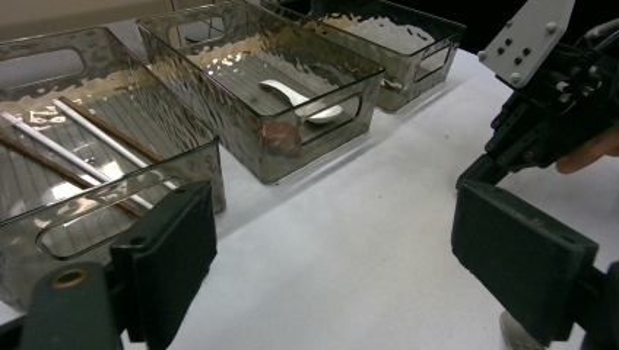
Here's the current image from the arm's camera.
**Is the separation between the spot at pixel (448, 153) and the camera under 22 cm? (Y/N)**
N.

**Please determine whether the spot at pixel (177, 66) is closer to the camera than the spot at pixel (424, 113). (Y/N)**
Y.

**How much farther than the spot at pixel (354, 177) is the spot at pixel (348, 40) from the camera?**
7.0 cm.

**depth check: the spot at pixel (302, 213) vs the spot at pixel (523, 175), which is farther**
The spot at pixel (523, 175).

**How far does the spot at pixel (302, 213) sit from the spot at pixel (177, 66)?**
20.7 cm.

